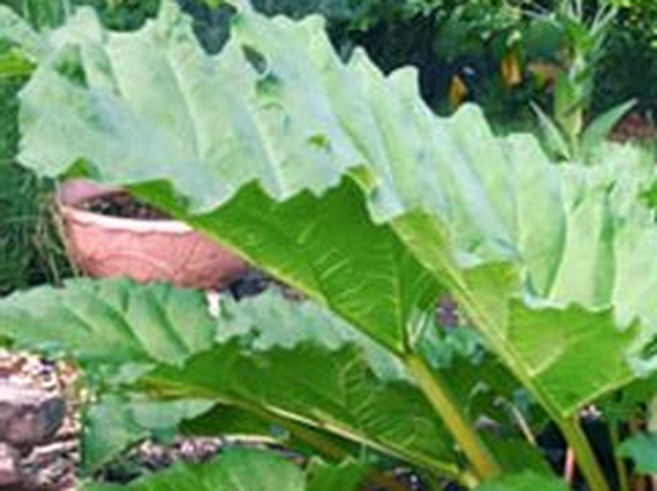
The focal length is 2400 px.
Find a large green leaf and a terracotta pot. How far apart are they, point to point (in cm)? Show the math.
Large green leaf: pixel (372, 195), depth: about 191.4 cm
Terracotta pot: pixel (140, 244), depth: about 325.5 cm
Gap across the image: about 47.6 cm
Depth gap = 325.5 - 191.4 = 134.1 cm
Distance = sqrt(gap across the image^2 + depth gap^2) = sqrt(47.6^2 + 134.1^2) = 142.3 cm
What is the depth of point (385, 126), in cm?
210.0
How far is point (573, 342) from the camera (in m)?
1.962
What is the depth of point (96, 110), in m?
1.978
